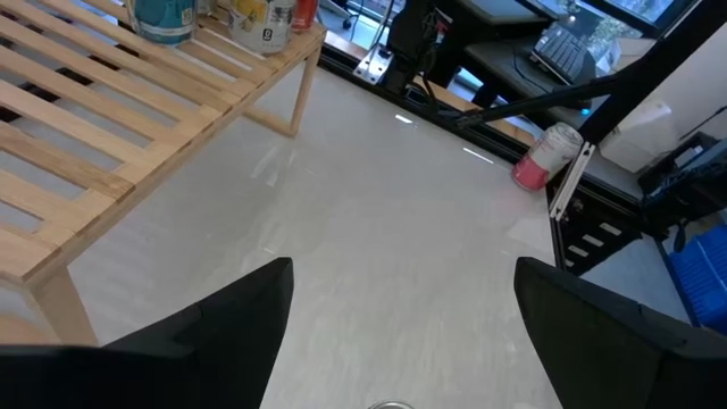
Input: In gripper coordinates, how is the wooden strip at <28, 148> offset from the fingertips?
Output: To get to the wooden strip at <28, 148>: 199 mm left, 18 mm up and 105 mm forward.
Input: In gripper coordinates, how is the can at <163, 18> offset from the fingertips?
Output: To get to the can at <163, 18>: 167 mm left, 97 mm up and 214 mm forward.
